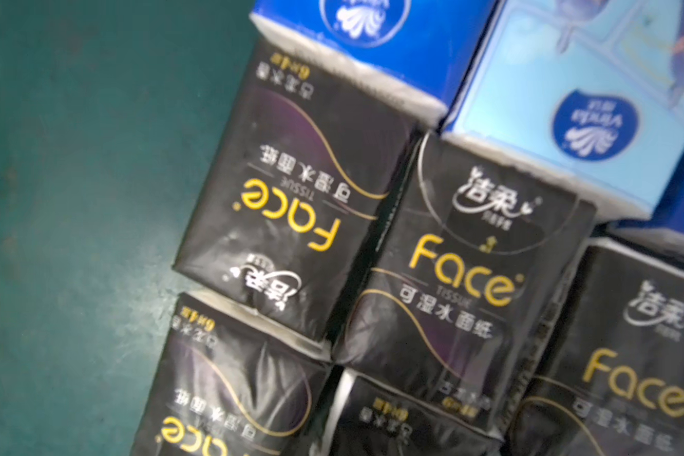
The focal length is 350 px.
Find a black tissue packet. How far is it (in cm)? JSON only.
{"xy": [485, 236], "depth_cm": 8.6}
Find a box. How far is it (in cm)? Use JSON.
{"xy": [612, 43], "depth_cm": 7.8}
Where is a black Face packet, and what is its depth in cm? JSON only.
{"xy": [242, 375], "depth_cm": 9.4}
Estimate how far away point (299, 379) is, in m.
0.094
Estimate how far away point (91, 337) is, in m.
0.123
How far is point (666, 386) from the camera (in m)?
0.089
